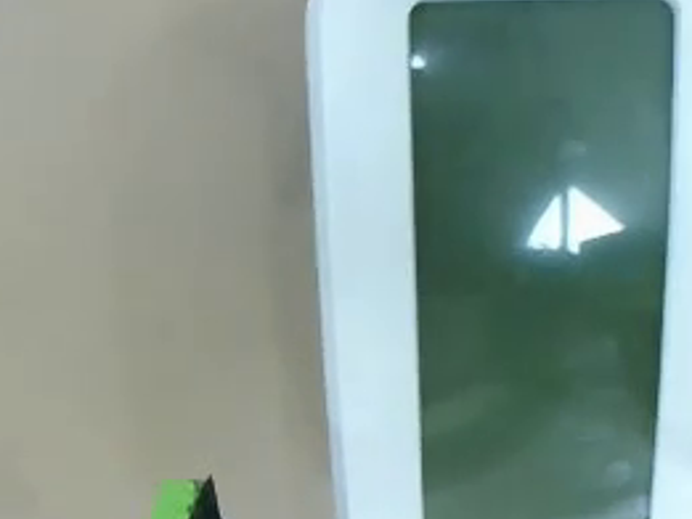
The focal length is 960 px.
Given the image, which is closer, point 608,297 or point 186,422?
point 608,297

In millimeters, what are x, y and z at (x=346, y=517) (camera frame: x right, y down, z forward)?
(0, 45, 164)

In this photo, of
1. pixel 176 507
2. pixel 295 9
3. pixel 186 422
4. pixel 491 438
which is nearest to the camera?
pixel 176 507

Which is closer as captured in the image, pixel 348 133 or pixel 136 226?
pixel 348 133

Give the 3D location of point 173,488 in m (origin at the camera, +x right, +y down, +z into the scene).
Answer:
(-0.025, 0.033, 0.135)

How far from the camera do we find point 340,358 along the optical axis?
0.154 meters

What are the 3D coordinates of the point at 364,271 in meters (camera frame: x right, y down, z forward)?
(0.003, 0.002, 0.150)

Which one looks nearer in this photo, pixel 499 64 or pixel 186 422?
pixel 499 64

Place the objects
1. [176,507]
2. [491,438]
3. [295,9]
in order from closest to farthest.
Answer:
[176,507]
[491,438]
[295,9]

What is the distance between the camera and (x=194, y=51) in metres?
0.185

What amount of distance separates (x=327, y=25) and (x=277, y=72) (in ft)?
0.159

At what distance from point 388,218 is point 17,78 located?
91 millimetres

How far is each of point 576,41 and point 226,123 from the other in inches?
3.07

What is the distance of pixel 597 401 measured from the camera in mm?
155

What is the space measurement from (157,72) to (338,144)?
60 mm

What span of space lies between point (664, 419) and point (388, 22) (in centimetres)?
8.0

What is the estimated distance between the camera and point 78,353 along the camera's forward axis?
8.13 inches

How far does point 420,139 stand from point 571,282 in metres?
0.033

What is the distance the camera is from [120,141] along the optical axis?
0.629ft

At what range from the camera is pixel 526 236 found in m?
0.147

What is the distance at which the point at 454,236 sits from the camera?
0.147m

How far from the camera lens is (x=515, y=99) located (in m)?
0.141

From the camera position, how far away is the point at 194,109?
7.44 inches
